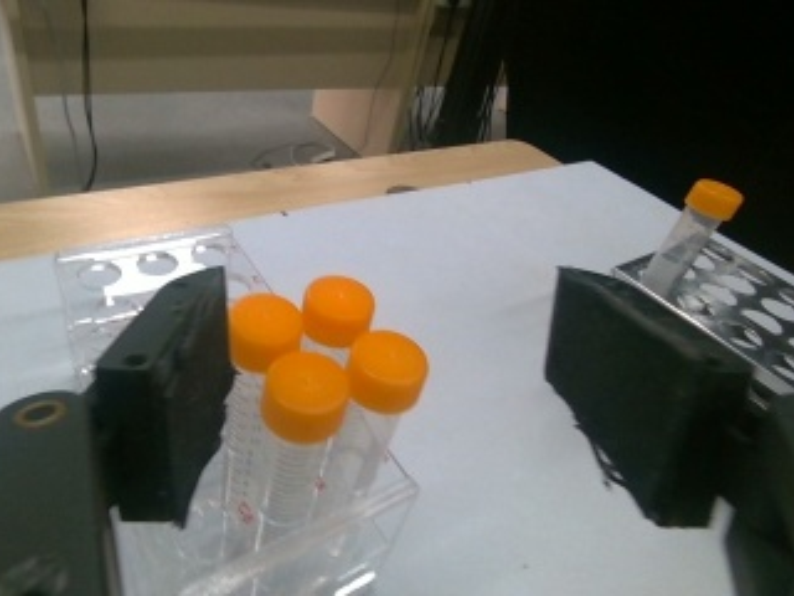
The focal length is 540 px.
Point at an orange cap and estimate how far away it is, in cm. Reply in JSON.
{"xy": [306, 386], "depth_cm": 12.7}
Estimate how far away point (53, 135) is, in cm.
181.1
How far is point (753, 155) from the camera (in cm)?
97.9
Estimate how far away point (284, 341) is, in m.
0.138
